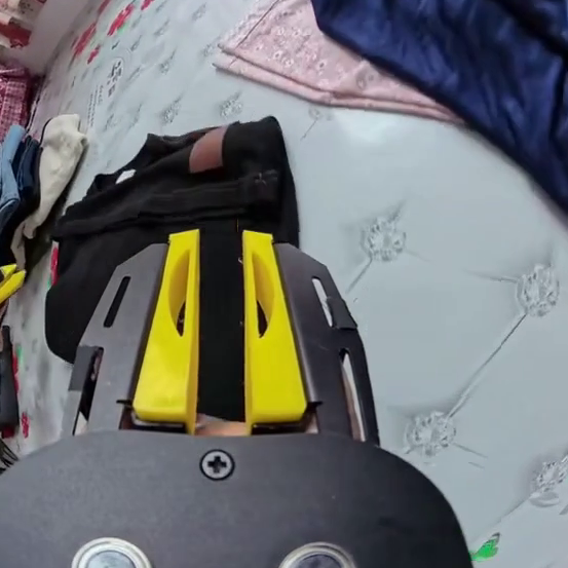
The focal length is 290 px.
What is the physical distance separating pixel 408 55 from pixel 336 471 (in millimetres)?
304

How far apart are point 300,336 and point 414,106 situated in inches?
9.76

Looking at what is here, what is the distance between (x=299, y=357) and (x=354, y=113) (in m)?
0.26

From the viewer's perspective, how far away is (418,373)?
21.6cm

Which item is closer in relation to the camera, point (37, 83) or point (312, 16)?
point (312, 16)

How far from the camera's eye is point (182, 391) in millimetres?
64

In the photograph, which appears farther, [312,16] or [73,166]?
[73,166]

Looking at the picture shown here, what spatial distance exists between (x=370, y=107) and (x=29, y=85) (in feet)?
6.76

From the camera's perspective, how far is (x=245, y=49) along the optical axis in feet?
1.02

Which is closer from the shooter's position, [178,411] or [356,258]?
[178,411]

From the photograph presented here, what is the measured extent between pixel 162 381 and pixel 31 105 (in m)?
2.05

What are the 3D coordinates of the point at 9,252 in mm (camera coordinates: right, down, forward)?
(-741, -65, 548)

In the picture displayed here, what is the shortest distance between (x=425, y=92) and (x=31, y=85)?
83.37 inches

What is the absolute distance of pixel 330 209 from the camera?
26.0 centimetres

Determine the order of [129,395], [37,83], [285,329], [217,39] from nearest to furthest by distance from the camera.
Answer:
1. [129,395]
2. [285,329]
3. [217,39]
4. [37,83]

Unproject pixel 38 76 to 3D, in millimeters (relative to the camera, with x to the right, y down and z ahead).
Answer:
(-1505, -1338, 1069)

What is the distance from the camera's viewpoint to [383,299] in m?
0.23

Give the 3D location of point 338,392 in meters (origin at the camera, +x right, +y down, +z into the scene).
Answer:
(0.014, 0.027, 0.072)

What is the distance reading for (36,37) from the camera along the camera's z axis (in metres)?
0.82

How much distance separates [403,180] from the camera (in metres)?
0.23

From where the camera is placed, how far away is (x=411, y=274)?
22.6cm

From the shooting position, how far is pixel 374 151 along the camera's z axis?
24.4 centimetres

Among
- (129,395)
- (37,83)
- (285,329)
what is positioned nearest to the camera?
(129,395)
